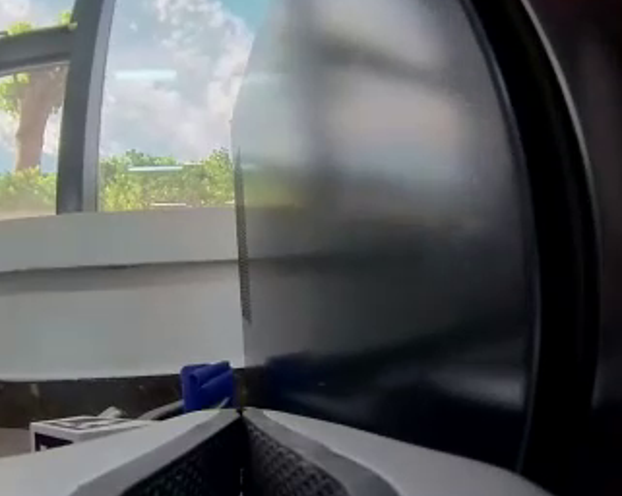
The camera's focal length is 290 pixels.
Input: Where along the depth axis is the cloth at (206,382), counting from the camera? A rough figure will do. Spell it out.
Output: two hundred seventy-two millimetres
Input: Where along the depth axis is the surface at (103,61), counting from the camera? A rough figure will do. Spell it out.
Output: six hundred eighty-four millimetres
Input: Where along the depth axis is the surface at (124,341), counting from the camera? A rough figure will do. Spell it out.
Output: four hundred seventeen millimetres
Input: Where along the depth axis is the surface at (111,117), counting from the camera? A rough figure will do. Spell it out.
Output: seven hundred eleven millimetres
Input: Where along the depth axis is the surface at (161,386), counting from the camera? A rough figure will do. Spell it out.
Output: four hundred twenty-six millimetres
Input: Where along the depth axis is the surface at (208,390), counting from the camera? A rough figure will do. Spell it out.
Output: two hundred sixty-eight millimetres
